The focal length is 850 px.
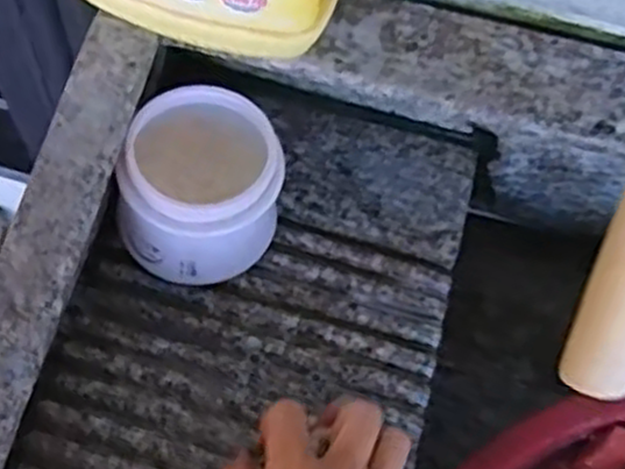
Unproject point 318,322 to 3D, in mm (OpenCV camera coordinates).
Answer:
(2, 54, 524)

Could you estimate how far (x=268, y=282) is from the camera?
533mm

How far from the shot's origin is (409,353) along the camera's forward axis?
0.52 m

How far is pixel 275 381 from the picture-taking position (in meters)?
0.50

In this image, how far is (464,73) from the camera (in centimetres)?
49.6

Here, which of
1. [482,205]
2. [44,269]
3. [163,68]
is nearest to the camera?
[44,269]

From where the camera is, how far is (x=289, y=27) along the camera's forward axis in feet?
1.43

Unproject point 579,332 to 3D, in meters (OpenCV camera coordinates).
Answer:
(0.085, 0.033, 0.296)

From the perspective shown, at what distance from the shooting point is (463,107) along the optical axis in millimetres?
492

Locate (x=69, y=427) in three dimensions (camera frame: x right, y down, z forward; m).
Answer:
(-0.139, 0.111, 0.467)

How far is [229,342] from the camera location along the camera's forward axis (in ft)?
1.68

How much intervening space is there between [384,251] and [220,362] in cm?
13.1

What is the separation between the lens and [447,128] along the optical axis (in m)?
0.60

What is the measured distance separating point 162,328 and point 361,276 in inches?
5.12

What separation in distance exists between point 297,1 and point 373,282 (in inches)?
7.73

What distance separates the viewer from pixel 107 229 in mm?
535

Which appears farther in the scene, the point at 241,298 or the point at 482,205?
the point at 482,205

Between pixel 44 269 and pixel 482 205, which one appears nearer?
pixel 44 269

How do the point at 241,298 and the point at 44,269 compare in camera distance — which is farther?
the point at 241,298

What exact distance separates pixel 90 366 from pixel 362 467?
0.562ft

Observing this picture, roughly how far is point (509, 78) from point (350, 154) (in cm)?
12.7

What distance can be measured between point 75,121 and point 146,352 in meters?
0.14

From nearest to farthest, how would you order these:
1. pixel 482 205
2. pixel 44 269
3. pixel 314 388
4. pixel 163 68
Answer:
pixel 44 269, pixel 314 388, pixel 163 68, pixel 482 205
